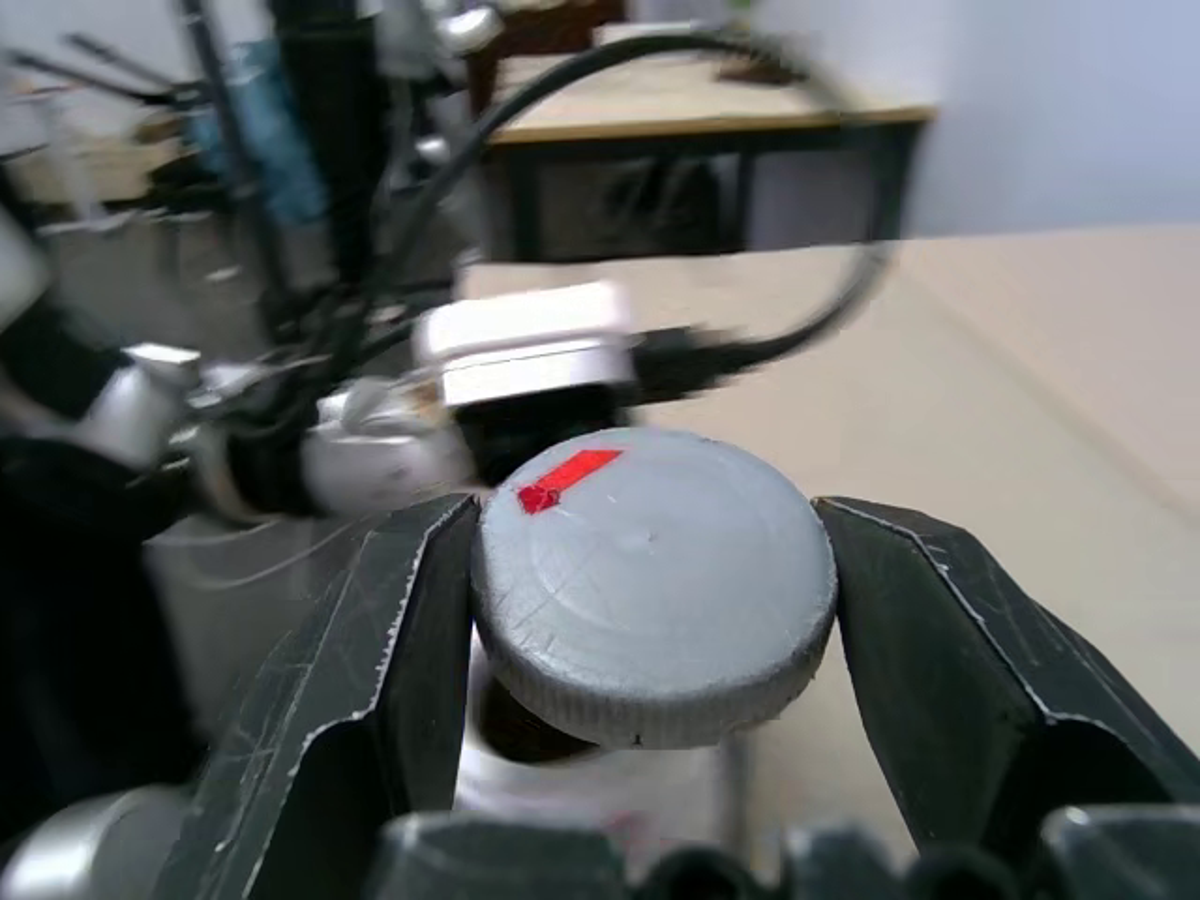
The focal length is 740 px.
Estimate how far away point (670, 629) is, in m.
0.083
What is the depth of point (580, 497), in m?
0.100
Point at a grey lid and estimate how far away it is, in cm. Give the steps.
Location: (657, 576)
Edges: (475, 587), (835, 587)
Apparent size = 835 - 475 = 360 px
Actual size ≈ 4.3 cm
Depth = focal length · actual size / apparent size = 740 · 4.3 / 360 = 8.8 cm
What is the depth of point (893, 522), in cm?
8.4
